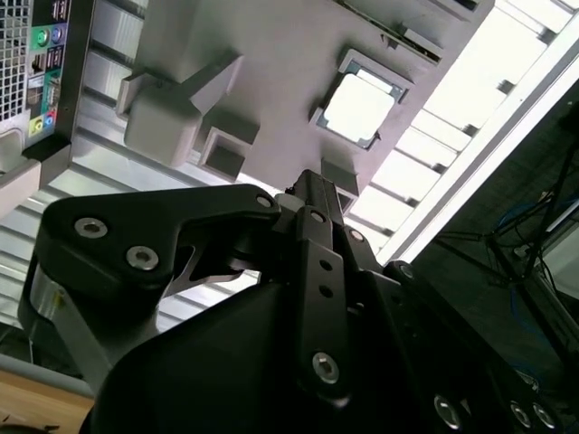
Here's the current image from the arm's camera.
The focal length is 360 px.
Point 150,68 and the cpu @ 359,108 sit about 16.7 cm from each other.
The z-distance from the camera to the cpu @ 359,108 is 27.1 cm.
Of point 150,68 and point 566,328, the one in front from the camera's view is point 150,68.
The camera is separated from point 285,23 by 25.8 cm.
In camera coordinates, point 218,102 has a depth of 29.2 cm.
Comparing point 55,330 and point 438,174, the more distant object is point 438,174.
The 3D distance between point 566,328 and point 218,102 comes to 108.8 cm.
